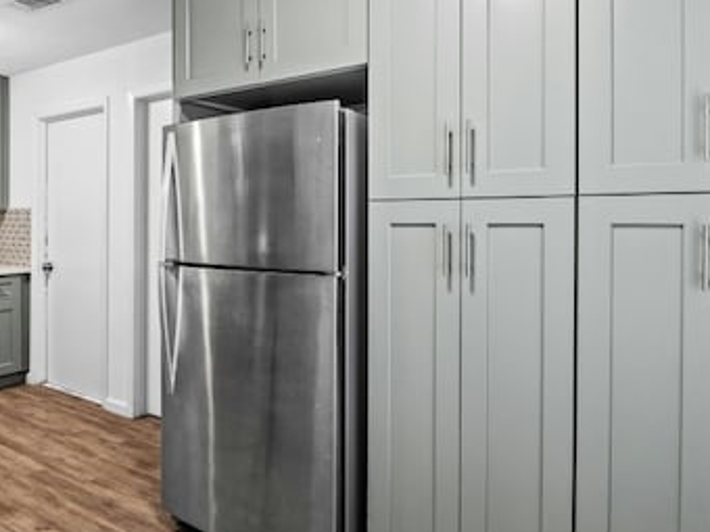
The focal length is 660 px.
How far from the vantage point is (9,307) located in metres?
4.45

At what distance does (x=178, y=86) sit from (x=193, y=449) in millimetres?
1434

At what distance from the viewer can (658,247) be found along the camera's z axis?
5.88 feet

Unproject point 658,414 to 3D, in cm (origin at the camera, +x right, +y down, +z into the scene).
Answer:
(73, 36, 182)

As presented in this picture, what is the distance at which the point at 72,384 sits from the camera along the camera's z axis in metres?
4.43

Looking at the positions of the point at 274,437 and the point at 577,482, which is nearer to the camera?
the point at 577,482

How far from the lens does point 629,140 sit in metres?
1.80

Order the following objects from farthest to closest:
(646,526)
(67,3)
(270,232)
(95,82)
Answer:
(95,82)
(67,3)
(270,232)
(646,526)

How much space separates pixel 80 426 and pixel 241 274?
7.12 feet

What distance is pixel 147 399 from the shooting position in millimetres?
4049

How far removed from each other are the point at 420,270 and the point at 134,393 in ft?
8.36

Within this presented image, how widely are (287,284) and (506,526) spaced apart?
0.95 meters

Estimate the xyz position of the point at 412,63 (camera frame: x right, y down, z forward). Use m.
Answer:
(0.17, -0.62, 2.07)

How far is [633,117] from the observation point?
5.89 ft

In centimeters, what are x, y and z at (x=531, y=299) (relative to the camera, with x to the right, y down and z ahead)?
(47, 9, 195)

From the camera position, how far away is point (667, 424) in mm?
1814

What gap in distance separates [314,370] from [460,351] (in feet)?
1.52

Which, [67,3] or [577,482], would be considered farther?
[67,3]

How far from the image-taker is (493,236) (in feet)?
6.53

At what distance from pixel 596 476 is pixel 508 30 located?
1228 millimetres

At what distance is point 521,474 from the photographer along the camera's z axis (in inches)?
78.5

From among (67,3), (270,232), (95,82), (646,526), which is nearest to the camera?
(646,526)

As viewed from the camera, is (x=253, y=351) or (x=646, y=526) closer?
(x=646, y=526)
